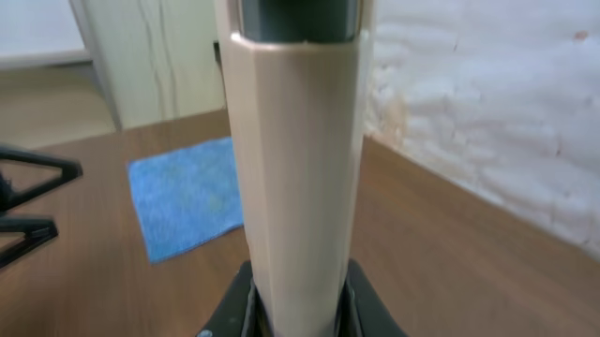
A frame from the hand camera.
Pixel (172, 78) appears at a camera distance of 152.8cm.
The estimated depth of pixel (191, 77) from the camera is 158.6cm.
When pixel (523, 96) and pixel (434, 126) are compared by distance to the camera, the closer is pixel (523, 96).
